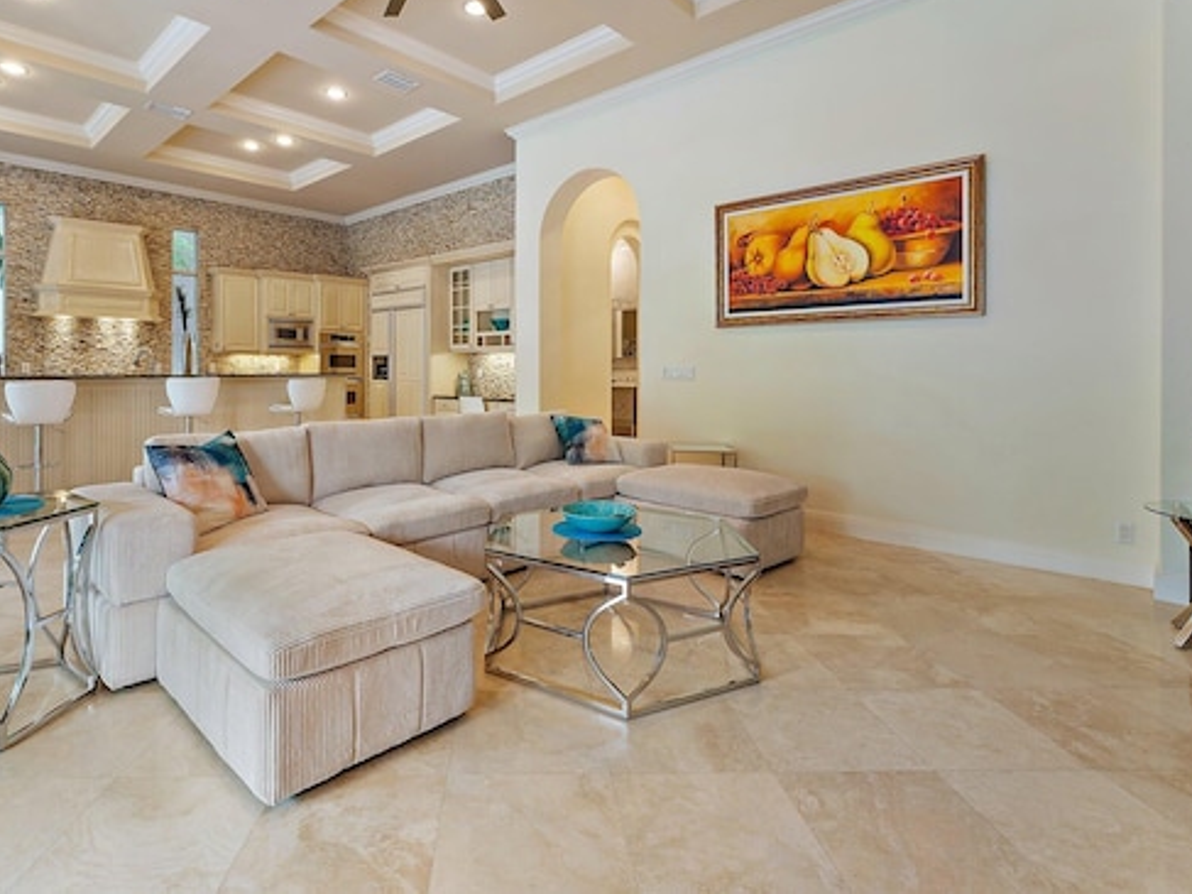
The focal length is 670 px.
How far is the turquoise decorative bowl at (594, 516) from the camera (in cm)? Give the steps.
Opposite edges: (562, 516), (636, 516)
Real span ≈ 28.5 cm
Span in the image = 636 - 562 = 74 px
Distance = focal length * real span / span in the image = 670 * 28.5 / 74 = 258.0 cm
